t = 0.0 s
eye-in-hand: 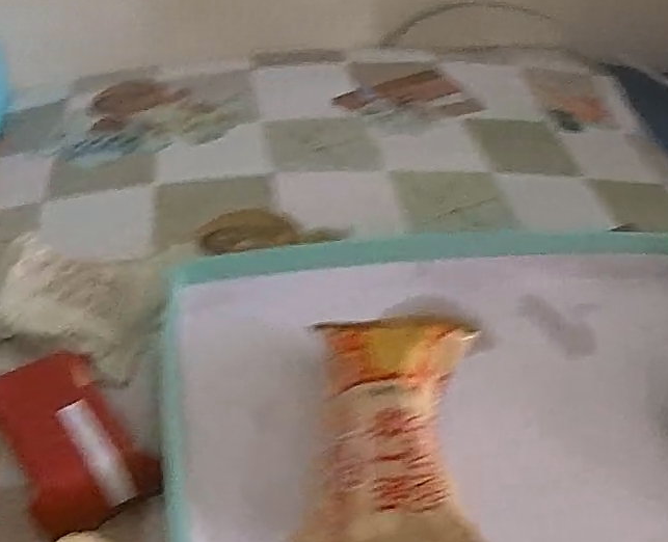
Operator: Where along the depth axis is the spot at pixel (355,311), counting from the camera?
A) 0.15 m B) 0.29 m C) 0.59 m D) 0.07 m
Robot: B) 0.29 m
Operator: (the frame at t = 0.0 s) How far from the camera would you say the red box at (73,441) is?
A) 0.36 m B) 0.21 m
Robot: B) 0.21 m
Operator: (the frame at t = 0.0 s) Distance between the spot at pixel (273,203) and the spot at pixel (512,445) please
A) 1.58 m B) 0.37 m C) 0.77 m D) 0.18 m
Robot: D) 0.18 m
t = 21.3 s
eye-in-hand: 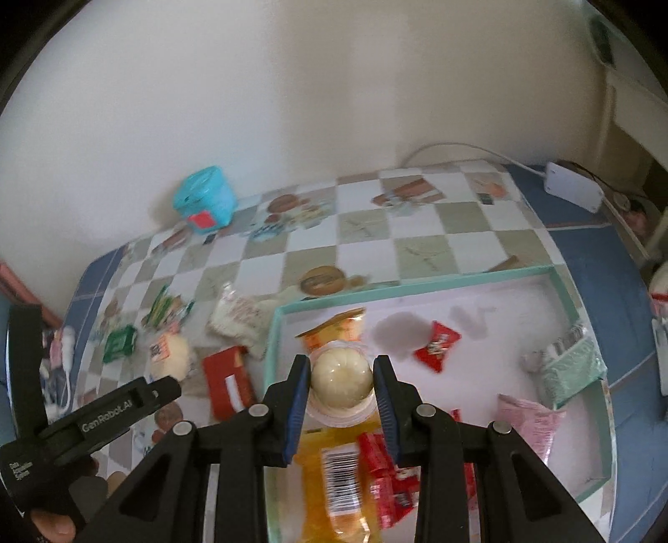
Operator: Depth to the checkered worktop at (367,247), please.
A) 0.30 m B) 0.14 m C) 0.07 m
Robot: A) 0.30 m
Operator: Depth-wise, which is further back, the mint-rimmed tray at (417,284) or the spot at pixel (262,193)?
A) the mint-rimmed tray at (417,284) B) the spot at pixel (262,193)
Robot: B) the spot at pixel (262,193)
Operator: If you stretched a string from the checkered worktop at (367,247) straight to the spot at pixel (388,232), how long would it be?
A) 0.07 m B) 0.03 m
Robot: B) 0.03 m
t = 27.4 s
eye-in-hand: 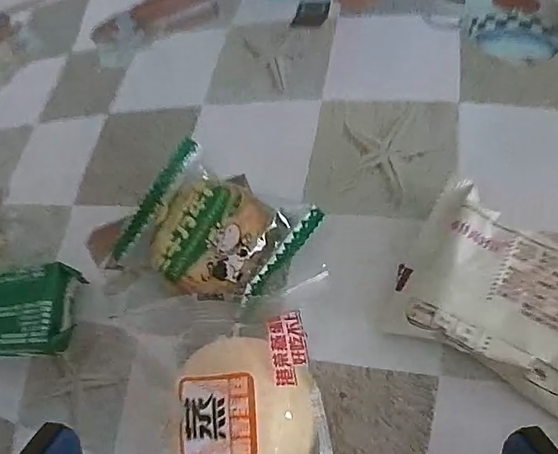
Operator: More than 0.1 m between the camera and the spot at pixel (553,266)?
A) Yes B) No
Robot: A) Yes
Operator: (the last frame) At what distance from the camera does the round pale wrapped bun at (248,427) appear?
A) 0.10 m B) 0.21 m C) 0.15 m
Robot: C) 0.15 m
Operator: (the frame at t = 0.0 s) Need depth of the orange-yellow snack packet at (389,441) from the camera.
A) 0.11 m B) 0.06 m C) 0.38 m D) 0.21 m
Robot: D) 0.21 m
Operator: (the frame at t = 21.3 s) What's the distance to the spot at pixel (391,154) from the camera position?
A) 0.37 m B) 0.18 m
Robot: A) 0.37 m
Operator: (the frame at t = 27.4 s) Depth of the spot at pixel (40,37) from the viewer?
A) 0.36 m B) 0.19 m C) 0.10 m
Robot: A) 0.36 m
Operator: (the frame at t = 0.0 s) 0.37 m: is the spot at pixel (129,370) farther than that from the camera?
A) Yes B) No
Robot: B) No
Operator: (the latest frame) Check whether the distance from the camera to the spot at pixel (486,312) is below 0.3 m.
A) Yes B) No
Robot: A) Yes
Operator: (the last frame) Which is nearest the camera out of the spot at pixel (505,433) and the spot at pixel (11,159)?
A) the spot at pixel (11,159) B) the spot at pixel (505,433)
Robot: B) the spot at pixel (505,433)
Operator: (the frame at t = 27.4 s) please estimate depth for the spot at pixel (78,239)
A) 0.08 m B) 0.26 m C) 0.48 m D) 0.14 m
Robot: B) 0.26 m
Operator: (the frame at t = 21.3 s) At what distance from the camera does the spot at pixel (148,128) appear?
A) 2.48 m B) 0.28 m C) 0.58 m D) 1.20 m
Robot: B) 0.28 m
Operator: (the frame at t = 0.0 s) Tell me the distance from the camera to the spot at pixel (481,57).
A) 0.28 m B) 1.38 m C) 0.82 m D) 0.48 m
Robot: D) 0.48 m
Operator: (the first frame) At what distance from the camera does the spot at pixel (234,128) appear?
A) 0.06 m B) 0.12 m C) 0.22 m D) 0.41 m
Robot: D) 0.41 m
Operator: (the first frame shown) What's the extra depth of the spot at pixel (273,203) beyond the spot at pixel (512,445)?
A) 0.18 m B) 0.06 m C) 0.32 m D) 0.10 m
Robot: D) 0.10 m
